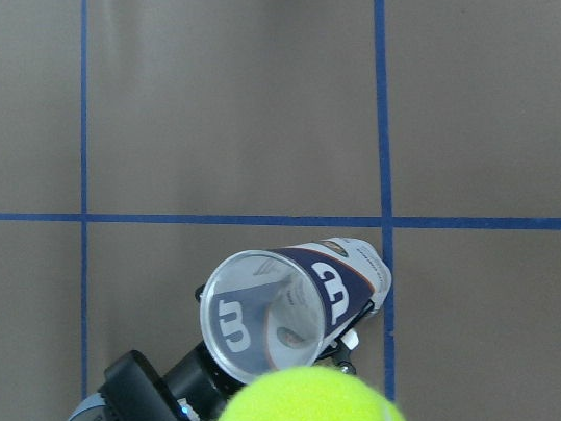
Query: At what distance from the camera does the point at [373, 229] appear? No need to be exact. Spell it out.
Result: forty-six centimetres
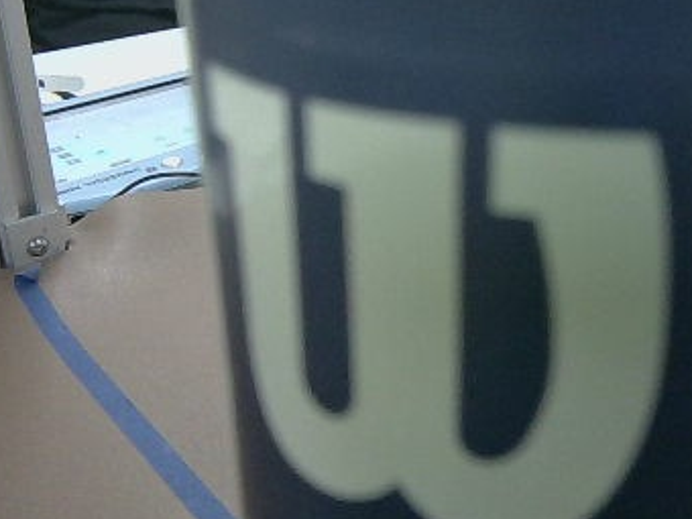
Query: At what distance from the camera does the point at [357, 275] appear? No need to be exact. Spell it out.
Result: fourteen centimetres
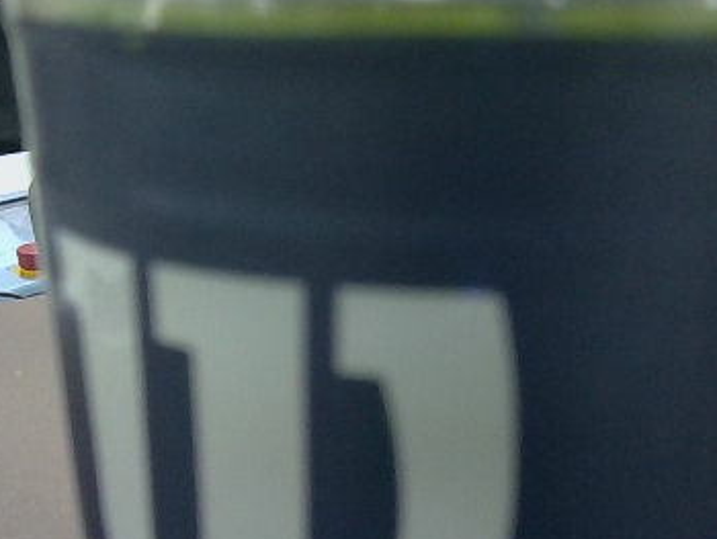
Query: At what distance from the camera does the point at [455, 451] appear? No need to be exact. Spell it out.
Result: thirteen centimetres
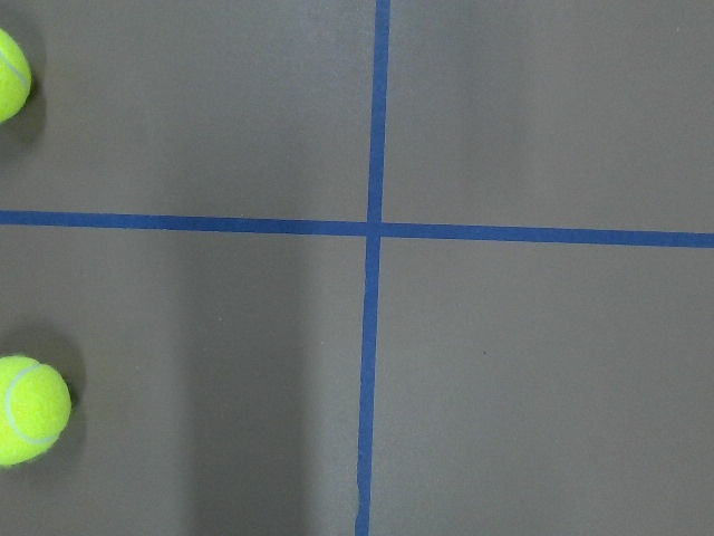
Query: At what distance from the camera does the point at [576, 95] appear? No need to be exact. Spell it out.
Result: thirty-five centimetres
